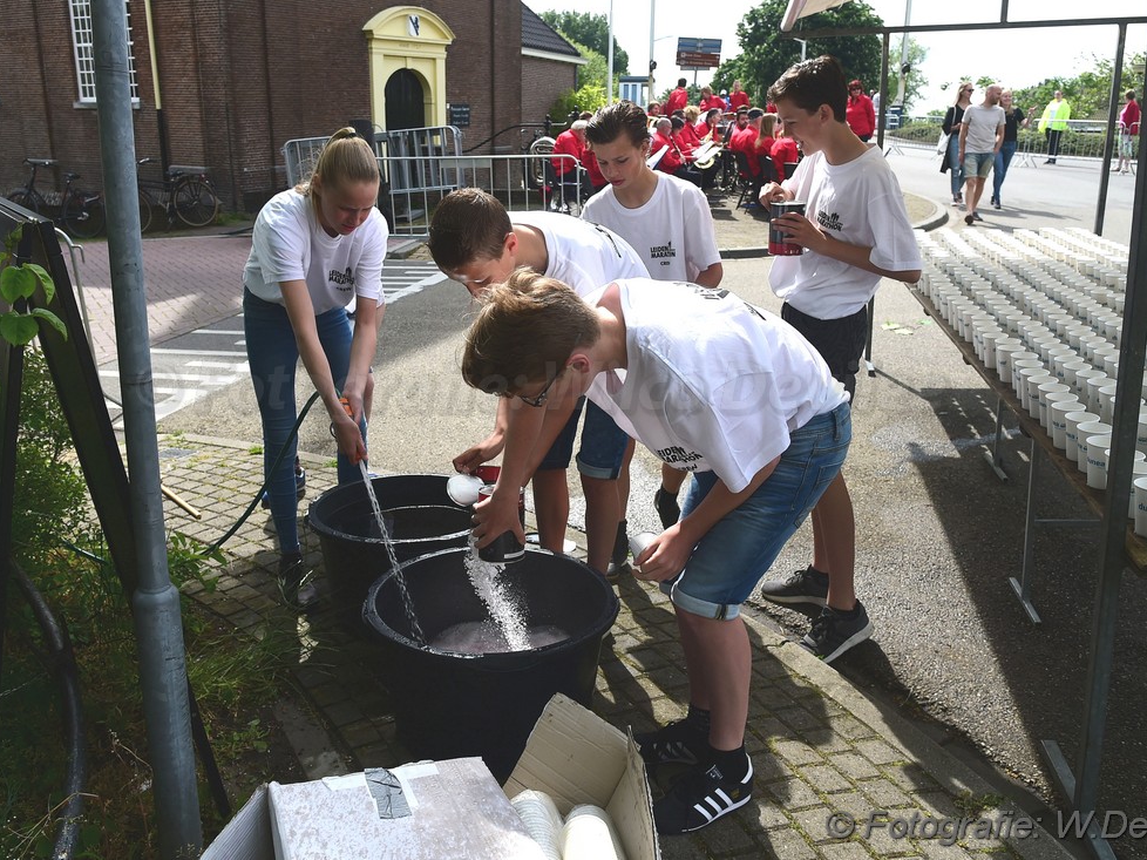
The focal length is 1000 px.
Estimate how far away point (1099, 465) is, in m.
3.06
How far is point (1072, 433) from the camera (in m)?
3.35
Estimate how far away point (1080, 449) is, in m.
3.25
